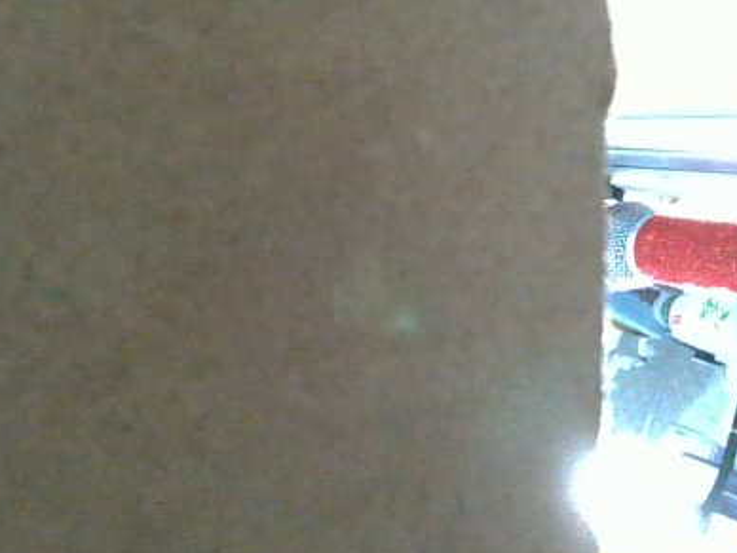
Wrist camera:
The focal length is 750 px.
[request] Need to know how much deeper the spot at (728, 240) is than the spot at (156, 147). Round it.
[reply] 34 centimeters
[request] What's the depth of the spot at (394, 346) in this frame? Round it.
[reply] 5 centimeters
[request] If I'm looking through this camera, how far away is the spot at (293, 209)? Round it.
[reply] 5 centimeters
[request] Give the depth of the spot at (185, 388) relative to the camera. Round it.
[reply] 5 centimeters
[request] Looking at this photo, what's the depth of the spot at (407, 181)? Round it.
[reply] 5 centimeters
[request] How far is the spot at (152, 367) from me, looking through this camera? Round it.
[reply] 5 centimeters
